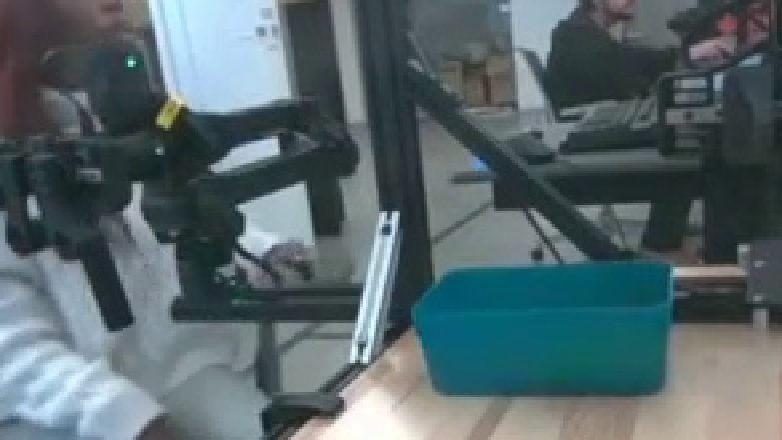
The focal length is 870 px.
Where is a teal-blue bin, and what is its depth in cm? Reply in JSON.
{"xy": [540, 329], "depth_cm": 60.6}
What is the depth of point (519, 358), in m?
0.619
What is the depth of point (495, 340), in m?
0.619
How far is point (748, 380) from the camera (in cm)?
61.0
